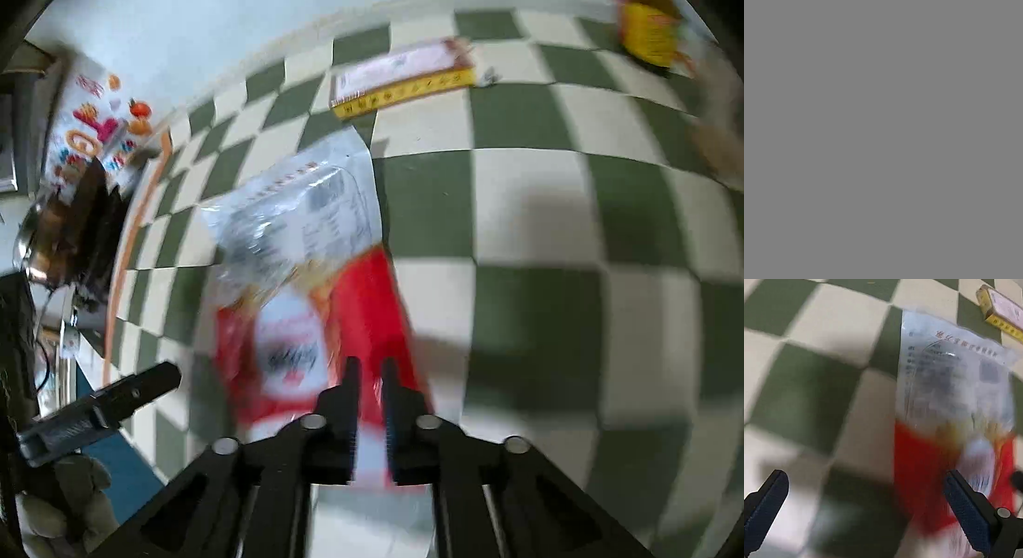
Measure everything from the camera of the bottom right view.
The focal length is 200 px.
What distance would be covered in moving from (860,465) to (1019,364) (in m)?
0.268

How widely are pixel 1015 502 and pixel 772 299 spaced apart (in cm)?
37.4

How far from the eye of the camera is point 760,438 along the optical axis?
0.446ft

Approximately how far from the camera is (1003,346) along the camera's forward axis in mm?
231

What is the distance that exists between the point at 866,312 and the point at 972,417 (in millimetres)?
155

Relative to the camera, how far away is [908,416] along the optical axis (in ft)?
0.565

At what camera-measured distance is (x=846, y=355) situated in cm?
16.7

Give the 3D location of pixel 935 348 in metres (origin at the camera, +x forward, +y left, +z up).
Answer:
(0.193, -0.056, 0.073)

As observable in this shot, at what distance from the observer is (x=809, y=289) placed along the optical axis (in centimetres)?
17.0

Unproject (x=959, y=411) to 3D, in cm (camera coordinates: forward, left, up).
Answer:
(18.7, -7.6, 0.6)

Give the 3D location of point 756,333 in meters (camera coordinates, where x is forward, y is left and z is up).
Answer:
(0.148, 0.121, 0.083)

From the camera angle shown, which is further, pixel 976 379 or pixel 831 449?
pixel 976 379

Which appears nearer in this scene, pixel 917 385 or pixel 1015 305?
pixel 917 385

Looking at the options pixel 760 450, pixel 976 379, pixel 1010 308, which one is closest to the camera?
pixel 760 450

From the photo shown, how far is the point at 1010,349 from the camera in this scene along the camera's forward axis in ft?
0.776

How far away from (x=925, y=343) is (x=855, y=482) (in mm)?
150

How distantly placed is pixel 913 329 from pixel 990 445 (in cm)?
14.9

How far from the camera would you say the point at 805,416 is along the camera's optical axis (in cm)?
14.9

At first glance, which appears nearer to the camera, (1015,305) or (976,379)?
(976,379)

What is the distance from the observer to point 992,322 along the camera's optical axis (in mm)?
232

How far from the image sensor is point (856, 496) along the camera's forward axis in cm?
14.9

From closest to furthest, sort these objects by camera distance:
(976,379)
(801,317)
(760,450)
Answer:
1. (760,450)
2. (801,317)
3. (976,379)
